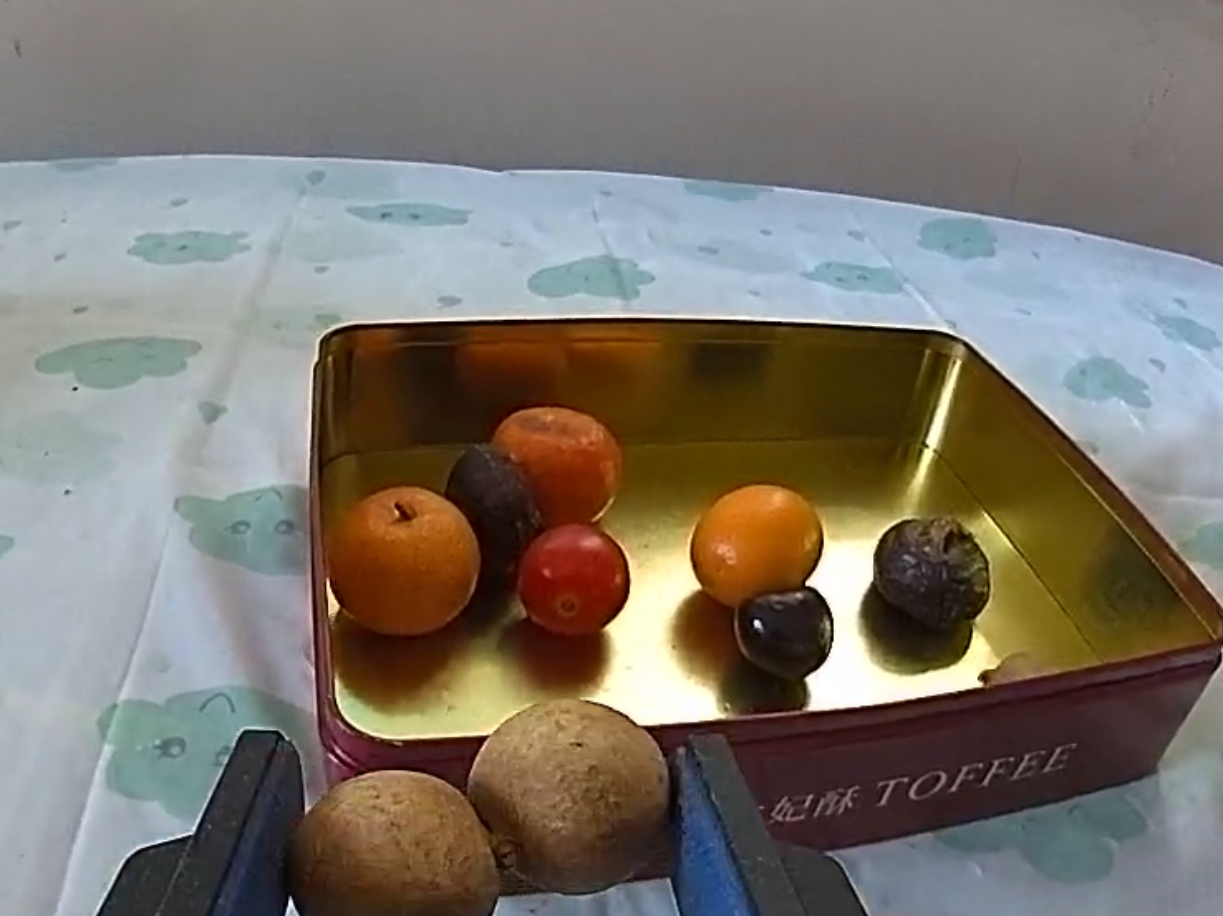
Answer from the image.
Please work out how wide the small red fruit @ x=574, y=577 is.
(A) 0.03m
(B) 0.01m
A
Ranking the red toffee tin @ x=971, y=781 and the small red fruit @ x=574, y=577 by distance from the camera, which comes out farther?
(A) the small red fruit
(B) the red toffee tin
A
